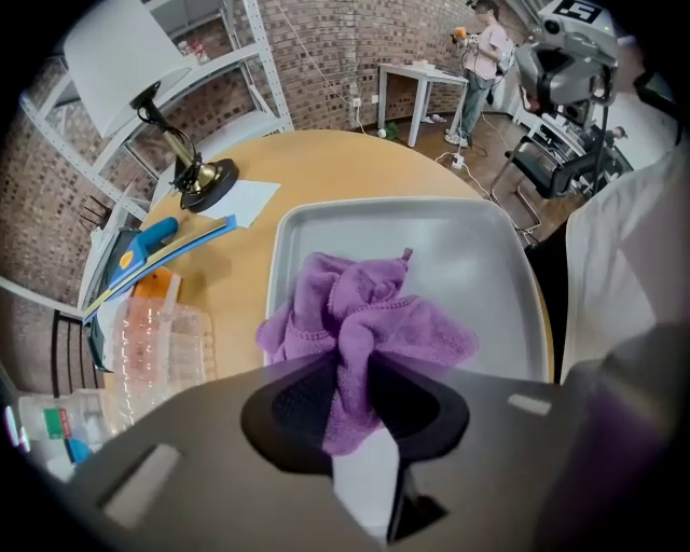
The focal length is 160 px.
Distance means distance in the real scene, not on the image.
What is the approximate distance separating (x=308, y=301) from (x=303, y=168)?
229mm

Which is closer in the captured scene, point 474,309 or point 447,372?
point 447,372

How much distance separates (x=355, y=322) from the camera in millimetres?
105

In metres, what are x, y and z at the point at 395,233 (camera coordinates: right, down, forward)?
(0.048, -0.041, 0.160)

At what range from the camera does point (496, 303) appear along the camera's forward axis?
129mm

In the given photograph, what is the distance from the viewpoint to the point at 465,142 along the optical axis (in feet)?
4.350

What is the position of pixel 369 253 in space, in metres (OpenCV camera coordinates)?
(0.020, -0.019, 0.155)

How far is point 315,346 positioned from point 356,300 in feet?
0.142

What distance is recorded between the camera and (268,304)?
0.414ft

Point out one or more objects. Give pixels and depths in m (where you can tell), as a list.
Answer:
- tray (463, 253): 0.148 m
- desk lamp (198, 178)
- clear plastic box (162, 346)
- cloth (361, 318): 0.106 m

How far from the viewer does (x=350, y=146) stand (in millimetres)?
249

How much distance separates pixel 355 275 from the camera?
0.126m

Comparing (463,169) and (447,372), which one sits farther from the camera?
(463,169)

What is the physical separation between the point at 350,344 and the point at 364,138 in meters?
0.343

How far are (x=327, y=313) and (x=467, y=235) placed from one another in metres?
0.168

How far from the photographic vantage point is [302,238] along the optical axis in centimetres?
16.5

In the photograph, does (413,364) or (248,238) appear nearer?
(413,364)

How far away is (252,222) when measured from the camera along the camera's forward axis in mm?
200
